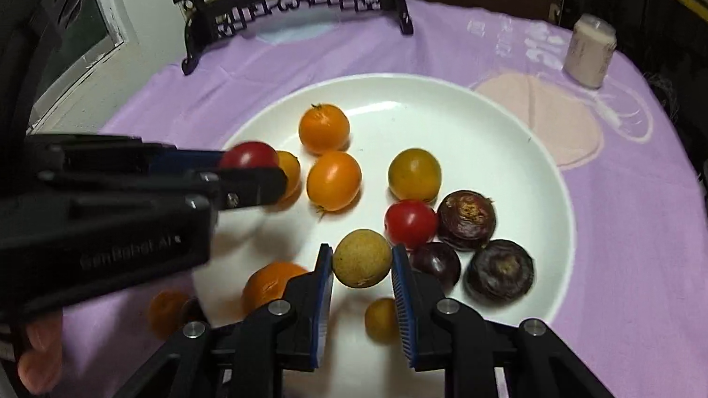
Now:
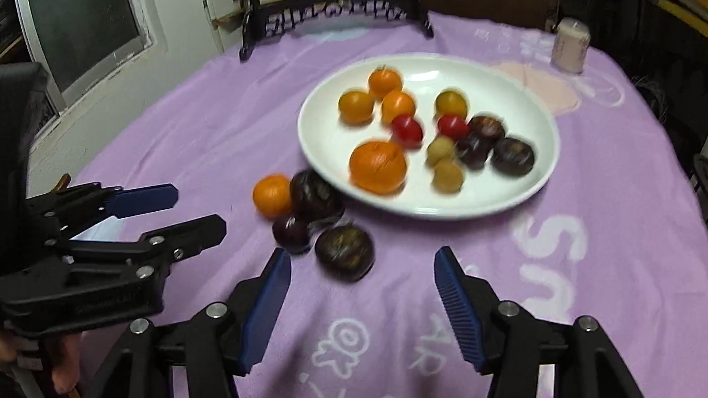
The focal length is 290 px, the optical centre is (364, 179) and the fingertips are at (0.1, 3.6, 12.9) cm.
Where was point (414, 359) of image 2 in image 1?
out of view
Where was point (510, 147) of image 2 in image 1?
[498, 266]
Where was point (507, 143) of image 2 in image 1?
[494, 256]
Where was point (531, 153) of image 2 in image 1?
[527, 275]
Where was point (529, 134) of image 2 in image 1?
[532, 221]
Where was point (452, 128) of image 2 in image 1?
[410, 226]
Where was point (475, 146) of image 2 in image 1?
[445, 262]
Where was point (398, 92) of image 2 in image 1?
[336, 153]
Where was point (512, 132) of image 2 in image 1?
[505, 227]
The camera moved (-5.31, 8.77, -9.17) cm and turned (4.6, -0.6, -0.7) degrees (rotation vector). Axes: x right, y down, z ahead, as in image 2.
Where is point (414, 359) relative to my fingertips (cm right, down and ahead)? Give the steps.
Match in image 1: out of view, so can't triangulate
Estimated depth ~ 14.9 cm
Right of the camera ~ 3.0 cm
Down from the camera ~ 10.9 cm
Offset = (right, down, depth) - fingertips = (3.0, 10.9, 14.9) - (0.1, 3.6, 12.9) = (2.9, 7.3, 2.0) cm
Between the fingers? no
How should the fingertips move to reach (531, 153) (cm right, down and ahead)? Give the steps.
Match in image 1: (527, 275)
Lens distortion: too large to triangulate
Estimated depth ~ 22.2 cm
Right of the camera ~ 14.5 cm
Down from the camera ~ -2.3 cm
Offset = (right, down, depth) - fingertips = (14.5, -2.3, 22.2) - (0.1, 3.6, 12.9) = (14.4, -5.9, 9.3) cm
Between the fingers? no
